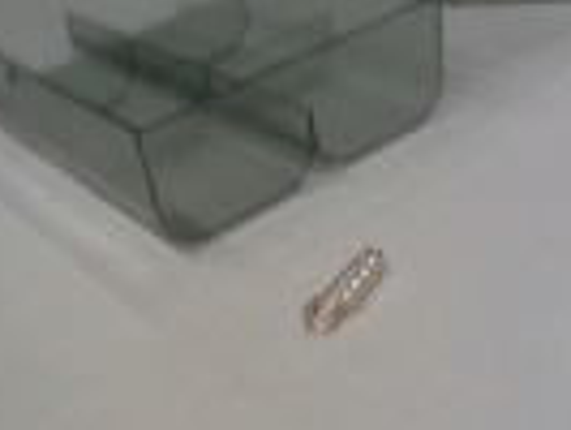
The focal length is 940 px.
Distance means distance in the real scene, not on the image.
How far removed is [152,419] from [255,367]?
0.099 ft

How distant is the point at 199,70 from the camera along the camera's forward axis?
0.35 meters

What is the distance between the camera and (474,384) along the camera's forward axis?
22.4cm

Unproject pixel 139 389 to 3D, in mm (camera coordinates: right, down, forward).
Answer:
(-38, 46, 242)

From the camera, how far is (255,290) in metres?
0.27

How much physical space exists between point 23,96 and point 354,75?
12.2cm

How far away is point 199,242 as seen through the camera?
0.978ft

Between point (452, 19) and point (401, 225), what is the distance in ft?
0.53

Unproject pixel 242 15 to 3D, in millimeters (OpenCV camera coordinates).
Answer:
(-19, -88, 422)

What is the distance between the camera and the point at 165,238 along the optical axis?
0.988 feet

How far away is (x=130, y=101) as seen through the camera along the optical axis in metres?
0.39

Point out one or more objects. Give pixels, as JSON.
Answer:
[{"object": "box", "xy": [212, 79]}]

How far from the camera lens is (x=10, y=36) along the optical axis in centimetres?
41.9

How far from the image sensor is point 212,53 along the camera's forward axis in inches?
16.47

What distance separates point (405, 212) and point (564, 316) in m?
0.07
